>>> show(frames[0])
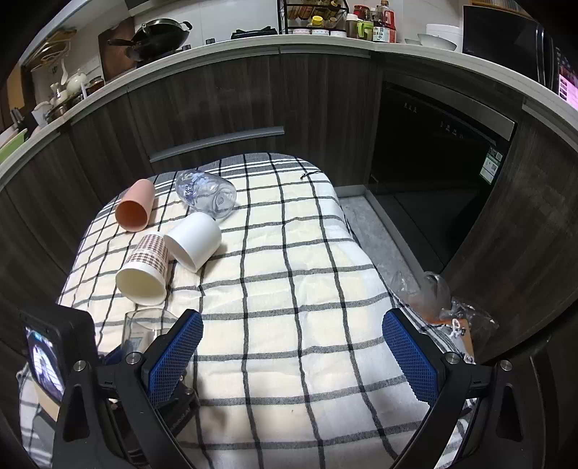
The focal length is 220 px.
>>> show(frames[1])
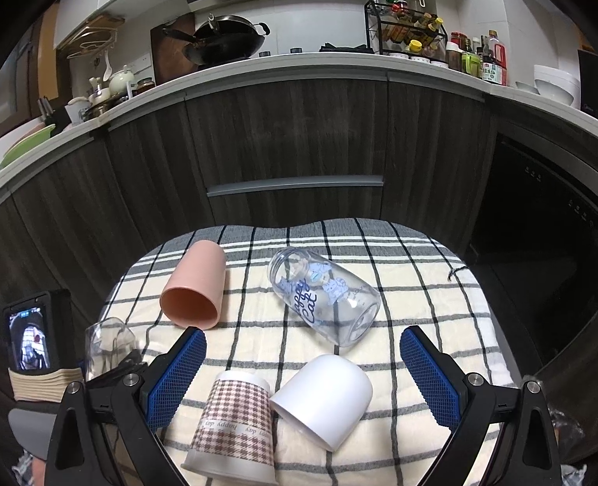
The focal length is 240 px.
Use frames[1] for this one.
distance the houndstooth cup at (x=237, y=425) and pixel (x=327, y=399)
I get 6.8 centimetres.
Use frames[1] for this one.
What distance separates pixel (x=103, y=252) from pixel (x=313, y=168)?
It comes to 79.7 centimetres.
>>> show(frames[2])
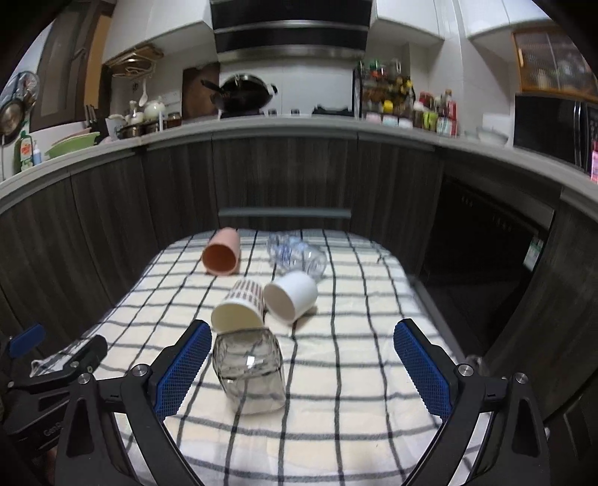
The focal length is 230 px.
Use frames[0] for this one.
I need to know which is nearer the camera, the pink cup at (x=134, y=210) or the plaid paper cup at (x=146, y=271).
Going with the plaid paper cup.
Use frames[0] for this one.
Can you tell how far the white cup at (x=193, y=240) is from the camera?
I'd say 26.4 centimetres.
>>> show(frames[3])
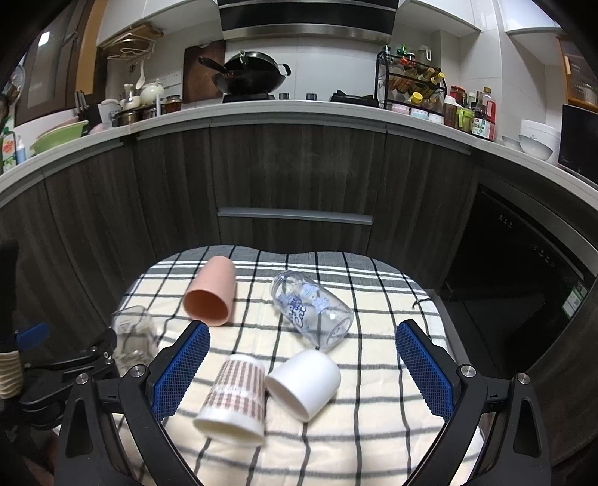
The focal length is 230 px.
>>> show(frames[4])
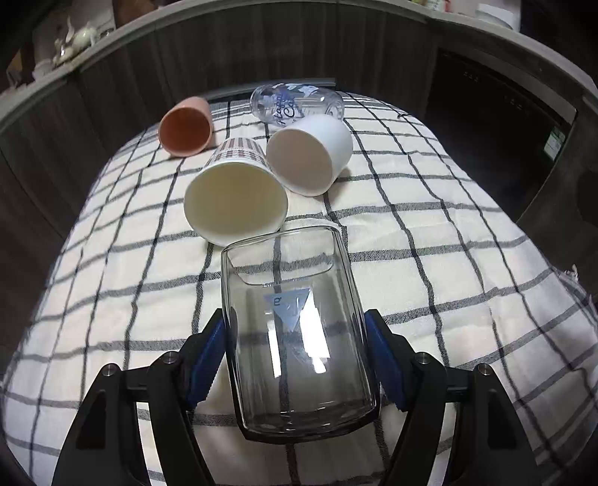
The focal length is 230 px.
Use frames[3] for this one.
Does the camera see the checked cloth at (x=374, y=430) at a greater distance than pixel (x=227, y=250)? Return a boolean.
false
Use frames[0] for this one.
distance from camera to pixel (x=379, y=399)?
Somewhere near 17.4 centimetres.
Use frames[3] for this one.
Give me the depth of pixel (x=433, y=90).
I'd say 80.8 centimetres.
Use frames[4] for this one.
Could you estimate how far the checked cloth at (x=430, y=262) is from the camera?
16.8 centimetres from the camera.
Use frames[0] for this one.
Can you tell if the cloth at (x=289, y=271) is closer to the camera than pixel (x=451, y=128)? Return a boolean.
true
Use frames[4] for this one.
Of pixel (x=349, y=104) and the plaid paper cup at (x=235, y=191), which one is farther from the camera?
Pixel (x=349, y=104) is more distant.
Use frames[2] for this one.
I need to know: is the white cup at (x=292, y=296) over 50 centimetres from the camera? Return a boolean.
false
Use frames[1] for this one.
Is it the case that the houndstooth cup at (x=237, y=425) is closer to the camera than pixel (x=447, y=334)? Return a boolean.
true
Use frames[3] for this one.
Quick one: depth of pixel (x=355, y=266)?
About 47.7 centimetres.
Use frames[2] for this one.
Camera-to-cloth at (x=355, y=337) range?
It's 32.5 centimetres away.
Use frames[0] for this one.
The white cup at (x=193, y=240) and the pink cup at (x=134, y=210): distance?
They're about 23.1 centimetres apart.
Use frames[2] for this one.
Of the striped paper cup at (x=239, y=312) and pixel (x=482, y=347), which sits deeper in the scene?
It's pixel (x=482, y=347).
